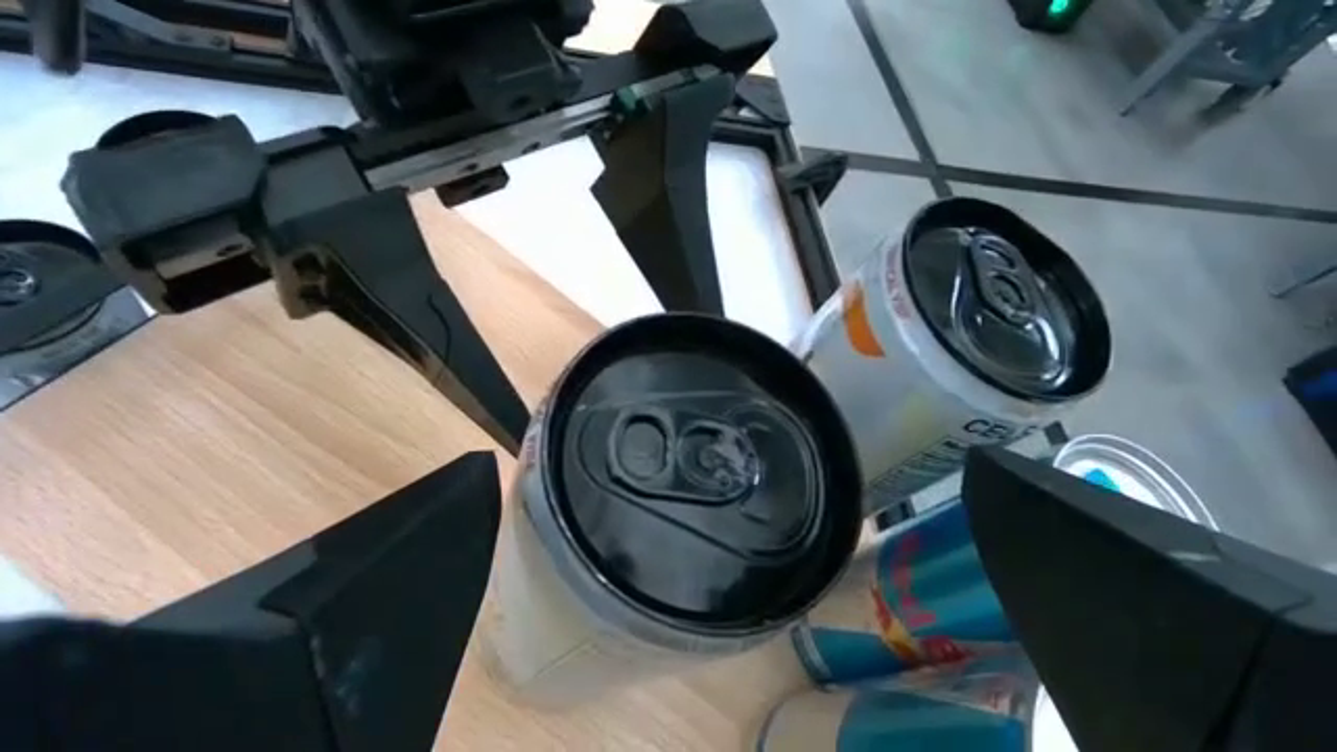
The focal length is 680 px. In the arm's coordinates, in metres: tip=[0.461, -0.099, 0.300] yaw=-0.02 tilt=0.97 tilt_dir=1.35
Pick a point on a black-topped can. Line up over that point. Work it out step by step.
Black-topped can: at (700, 471)
Where the gripper would land: (730, 489)
Offset right in the image: about -0.005 m
Offset up in the image: about 0.003 m
Image right, in the arm's axes = (cos(yaw), sin(yaw)) = (cos(-0.02), sin(-0.02)) = (1.000, -0.020)
Image up, in the arm's axes = (-sin(yaw), cos(yaw)) = (0.020, 1.000)
Move = offset right * image right + offset up * image up = -0.005 * (1.000, -0.020) + 0.003 * (0.020, 1.000) = (-0.005, 0.003) m
New position = tip + move = (0.461, -0.099) + (-0.005, 0.003) = (0.456, -0.096) m
Distance to move = sqrt((-0.005)^2 + 0.003^2) = 0.006 m
Lined up before moving (within 0.02 m)? 0.006 < 0.02, so yes
